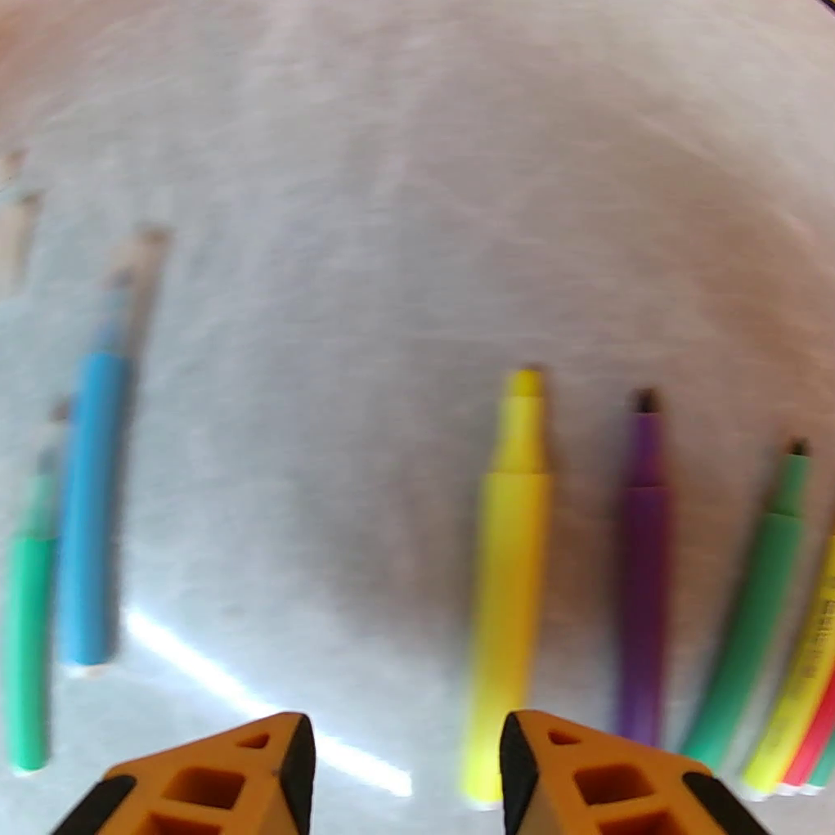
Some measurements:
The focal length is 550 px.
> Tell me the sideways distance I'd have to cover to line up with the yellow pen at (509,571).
Roughly 2.7 cm to the right for the yellow pen at (509,571).
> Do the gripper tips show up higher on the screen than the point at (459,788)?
Yes.
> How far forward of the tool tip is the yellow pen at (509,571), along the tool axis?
4.5 cm along the approach axis.
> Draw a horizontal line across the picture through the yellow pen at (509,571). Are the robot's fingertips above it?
No.
